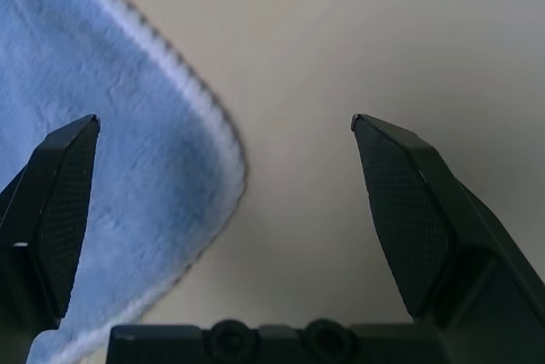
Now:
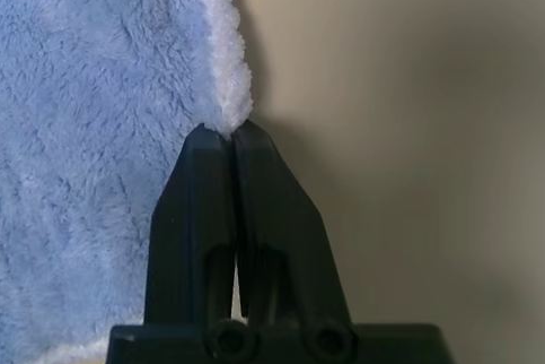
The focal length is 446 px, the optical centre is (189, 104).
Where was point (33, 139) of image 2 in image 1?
hidden
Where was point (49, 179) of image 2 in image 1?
hidden
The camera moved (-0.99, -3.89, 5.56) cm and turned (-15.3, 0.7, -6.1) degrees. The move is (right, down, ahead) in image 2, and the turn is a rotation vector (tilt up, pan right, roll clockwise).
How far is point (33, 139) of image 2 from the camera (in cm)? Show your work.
Match in image 1: hidden, so can't triangulate
Depth by eye ≈ 13.3 cm
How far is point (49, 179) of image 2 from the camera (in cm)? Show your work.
Match in image 1: hidden, so can't triangulate
Depth by eye ≈ 13.3 cm
